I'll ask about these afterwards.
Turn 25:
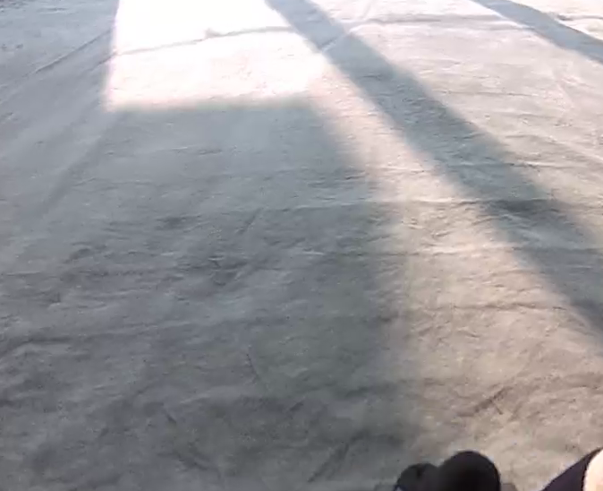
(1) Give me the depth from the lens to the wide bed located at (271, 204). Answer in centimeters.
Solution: 46.3 cm.
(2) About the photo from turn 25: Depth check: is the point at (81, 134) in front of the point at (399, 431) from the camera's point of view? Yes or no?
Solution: No.
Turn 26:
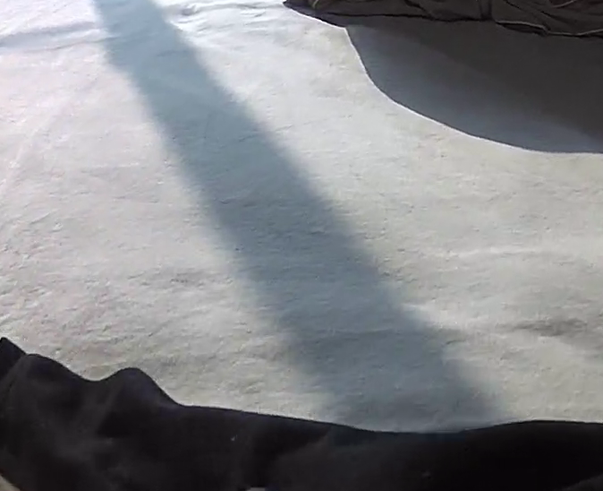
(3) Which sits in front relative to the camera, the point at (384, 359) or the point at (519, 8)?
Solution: The point at (384, 359).
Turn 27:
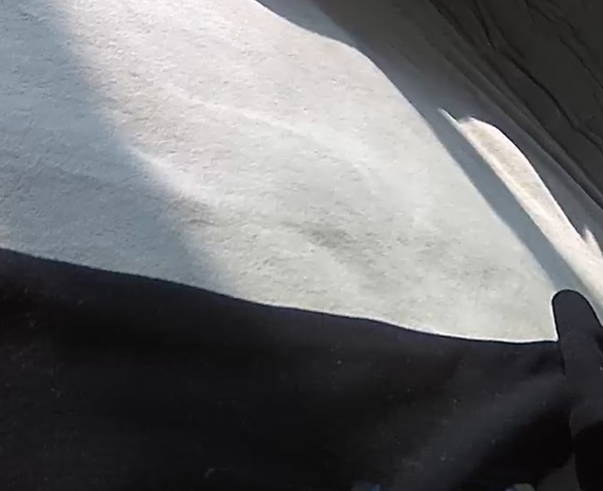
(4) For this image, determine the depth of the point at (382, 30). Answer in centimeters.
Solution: 51.8 cm.
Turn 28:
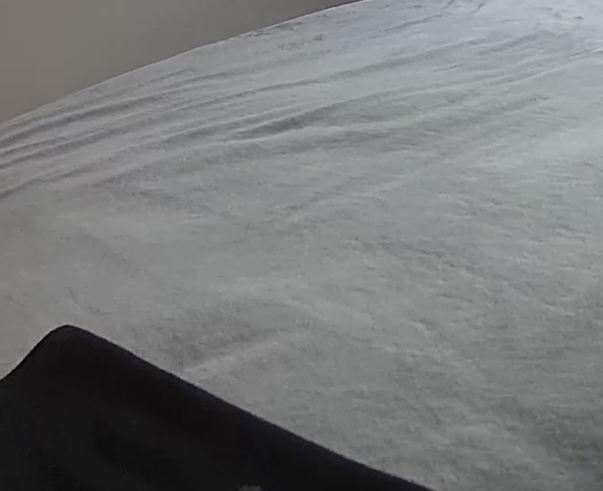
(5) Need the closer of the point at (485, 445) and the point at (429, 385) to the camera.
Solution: The point at (485, 445).
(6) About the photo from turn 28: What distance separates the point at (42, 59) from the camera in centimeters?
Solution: 129.2 cm.
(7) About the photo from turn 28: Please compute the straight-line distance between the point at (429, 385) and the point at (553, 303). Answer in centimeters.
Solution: 5.7 cm.
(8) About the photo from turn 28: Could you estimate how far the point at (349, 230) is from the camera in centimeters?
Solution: 29.3 cm.
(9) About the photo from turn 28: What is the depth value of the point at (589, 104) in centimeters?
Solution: 40.6 cm.
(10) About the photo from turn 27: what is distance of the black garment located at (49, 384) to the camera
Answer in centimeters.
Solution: 12.4 cm.
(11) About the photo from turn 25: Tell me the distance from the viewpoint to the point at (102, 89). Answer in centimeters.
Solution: 73.4 cm.
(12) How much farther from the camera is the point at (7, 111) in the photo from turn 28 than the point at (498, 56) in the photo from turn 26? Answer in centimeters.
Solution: 61.9 cm.
